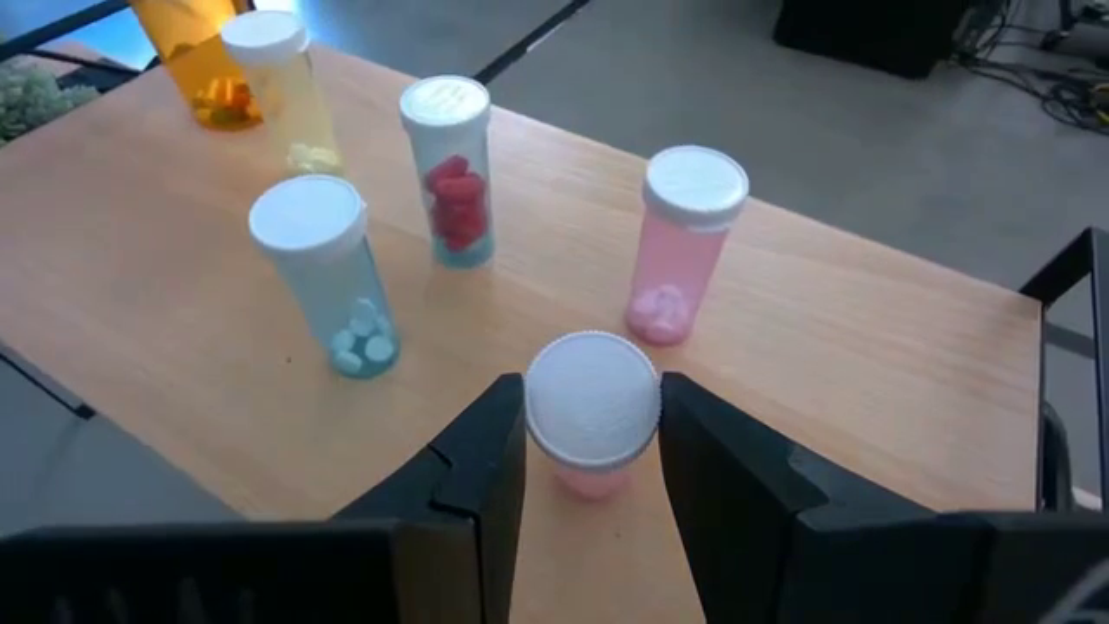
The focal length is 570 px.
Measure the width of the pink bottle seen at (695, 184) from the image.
2.2cm
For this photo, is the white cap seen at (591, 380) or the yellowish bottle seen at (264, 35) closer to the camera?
the white cap
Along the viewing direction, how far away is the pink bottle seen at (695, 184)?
14.3cm
